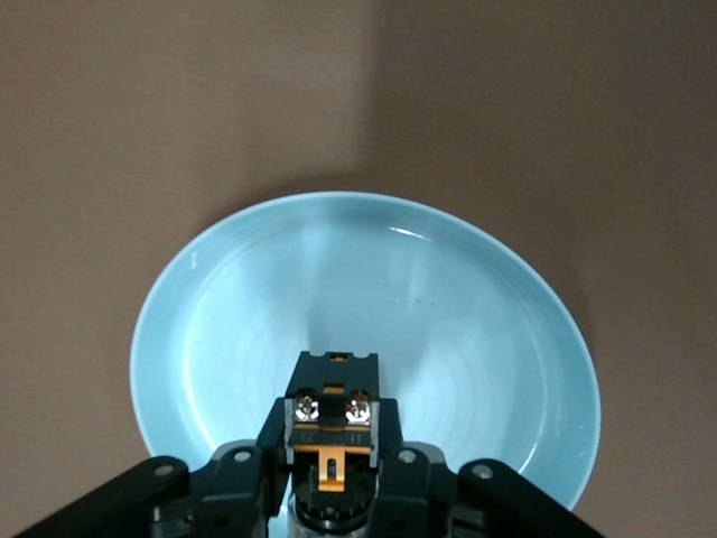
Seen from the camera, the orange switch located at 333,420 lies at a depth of 5.1 inches.
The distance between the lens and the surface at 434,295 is 6.3 inches.
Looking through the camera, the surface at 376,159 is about 6.1 inches away.
